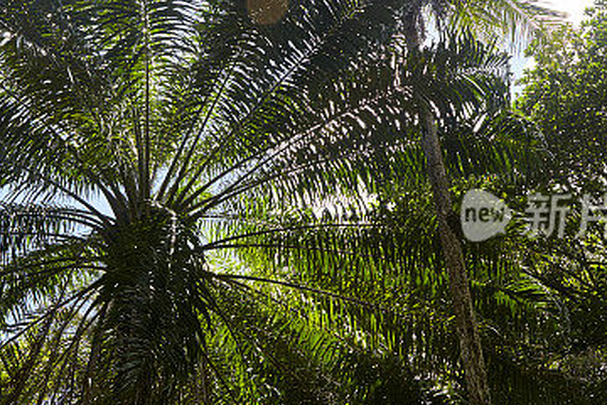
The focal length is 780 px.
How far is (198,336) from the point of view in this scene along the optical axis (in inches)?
275

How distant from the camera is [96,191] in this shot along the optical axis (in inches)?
322

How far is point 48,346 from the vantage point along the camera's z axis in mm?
8805

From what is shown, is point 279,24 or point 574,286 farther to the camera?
point 574,286

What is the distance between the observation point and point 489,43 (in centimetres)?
1027

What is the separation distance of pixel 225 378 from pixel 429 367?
7.26 feet

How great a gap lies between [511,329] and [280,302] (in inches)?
92.6

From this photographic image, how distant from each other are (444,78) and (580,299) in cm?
352

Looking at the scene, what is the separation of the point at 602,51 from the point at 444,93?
3.31m

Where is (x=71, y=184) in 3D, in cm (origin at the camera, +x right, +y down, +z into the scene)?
(-245, -19, 804)

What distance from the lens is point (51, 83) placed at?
700 centimetres

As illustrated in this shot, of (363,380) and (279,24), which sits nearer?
(279,24)

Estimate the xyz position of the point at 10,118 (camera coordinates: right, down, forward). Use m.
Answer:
(-2.71, -0.78, 6.97)

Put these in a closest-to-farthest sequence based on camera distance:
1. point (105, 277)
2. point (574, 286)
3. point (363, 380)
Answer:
point (105, 277) < point (363, 380) < point (574, 286)

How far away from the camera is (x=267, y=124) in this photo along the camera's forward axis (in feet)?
26.2

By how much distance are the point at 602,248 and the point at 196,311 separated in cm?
533

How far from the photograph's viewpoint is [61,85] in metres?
7.05

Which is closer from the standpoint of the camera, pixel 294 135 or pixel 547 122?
pixel 294 135

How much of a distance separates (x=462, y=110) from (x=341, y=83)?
1238mm

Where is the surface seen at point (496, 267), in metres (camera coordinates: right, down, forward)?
(1.86, 0.65, 8.25)

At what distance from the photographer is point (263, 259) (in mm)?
8986

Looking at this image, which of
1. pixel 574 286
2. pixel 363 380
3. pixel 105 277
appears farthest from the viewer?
pixel 574 286

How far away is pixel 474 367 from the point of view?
6.94 m
